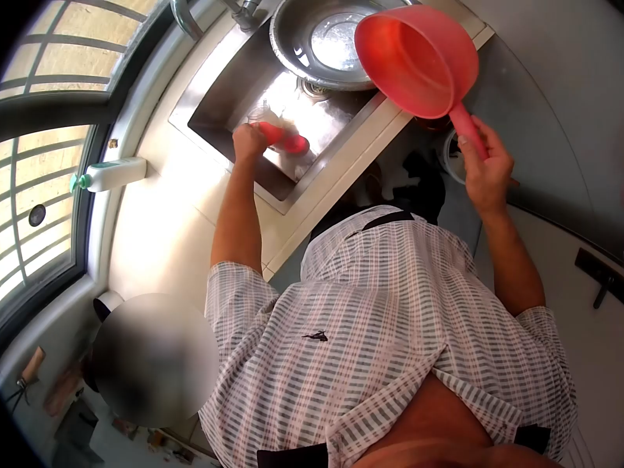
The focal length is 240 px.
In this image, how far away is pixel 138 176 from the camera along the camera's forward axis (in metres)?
0.602

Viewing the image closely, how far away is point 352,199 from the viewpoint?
121.5 cm

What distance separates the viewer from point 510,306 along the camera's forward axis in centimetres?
28.1

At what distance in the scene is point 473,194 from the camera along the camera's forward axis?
0.273 meters

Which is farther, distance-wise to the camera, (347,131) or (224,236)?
(347,131)

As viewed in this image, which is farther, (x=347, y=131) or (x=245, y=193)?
(x=347, y=131)

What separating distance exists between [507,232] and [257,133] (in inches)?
20.62

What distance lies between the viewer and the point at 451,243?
354 millimetres

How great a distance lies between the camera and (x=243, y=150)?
1.588 ft

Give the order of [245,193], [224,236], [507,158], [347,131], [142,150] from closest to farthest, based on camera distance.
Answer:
[507,158], [224,236], [245,193], [347,131], [142,150]

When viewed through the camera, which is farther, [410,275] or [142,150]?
[142,150]

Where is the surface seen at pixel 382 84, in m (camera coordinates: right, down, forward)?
(0.134, -0.300, 0.395)

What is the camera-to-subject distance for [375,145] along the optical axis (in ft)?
1.643

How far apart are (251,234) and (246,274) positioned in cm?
10.1

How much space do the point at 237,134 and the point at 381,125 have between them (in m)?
0.329

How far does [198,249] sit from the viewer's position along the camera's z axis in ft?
2.086

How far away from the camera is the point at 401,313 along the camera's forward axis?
217 millimetres

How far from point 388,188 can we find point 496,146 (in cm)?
106.0

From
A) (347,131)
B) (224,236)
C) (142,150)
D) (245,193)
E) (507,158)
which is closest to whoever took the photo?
(507,158)

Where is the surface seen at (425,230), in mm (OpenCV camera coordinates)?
(176, -6, 344)

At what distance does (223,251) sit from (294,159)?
0.450m

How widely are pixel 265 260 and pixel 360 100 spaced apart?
22.41 inches

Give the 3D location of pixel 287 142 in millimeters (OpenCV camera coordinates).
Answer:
(-78, -281, 697)
